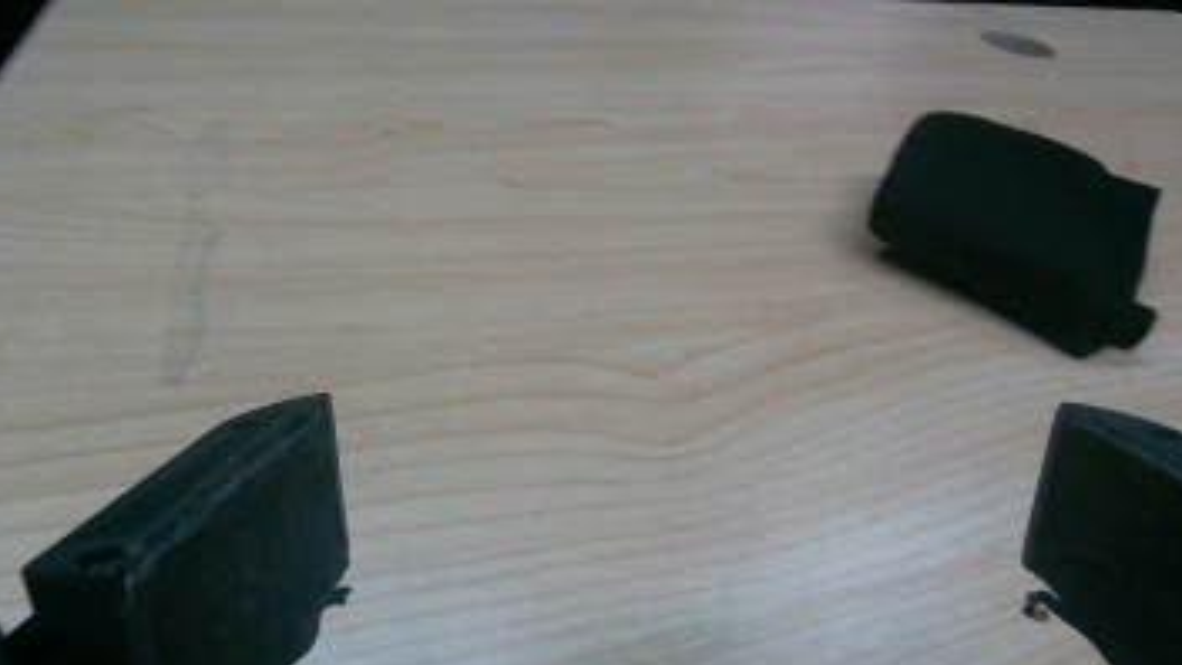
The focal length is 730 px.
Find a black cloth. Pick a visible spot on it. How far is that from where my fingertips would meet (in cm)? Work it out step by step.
Where the fingertips would meet: pixel (680, 452), depth ≈ 11.4 cm
Black cloth: pixel (1005, 216), depth ≈ 23.6 cm
Forward = object depth - fingertip depth = 23.6 - 11.4 = 12.2 cm
Right of the fingertips ≈ 11.6 cm
Down from the fingertips ≈ -6.8 cm
Total distance = √(forward² + right² + down²) = √(12.2² + 11.6² + (-6.8)²) = 18.2 cm
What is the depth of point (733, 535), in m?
0.164
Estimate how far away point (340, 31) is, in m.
0.366
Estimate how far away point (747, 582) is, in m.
0.156
